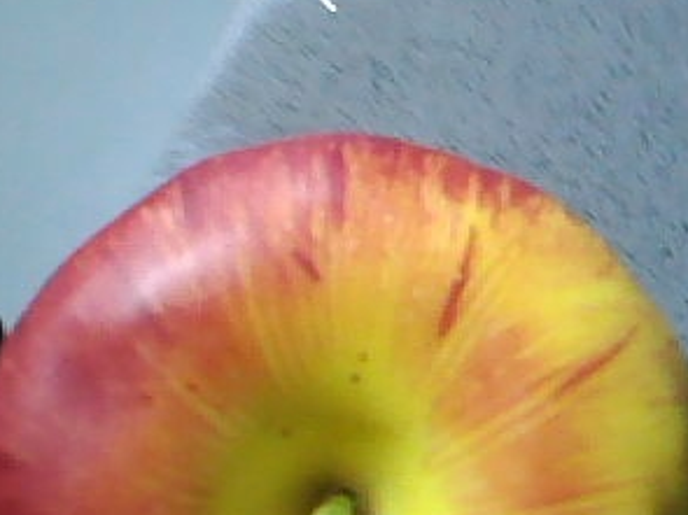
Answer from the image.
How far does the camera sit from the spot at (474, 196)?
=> Looks like 10.9 cm.
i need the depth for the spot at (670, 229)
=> I'd estimate 49.5 cm.
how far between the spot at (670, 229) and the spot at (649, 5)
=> I get 13.3 cm.
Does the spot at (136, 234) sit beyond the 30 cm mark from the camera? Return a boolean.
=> false
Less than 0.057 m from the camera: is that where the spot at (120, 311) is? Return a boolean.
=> false
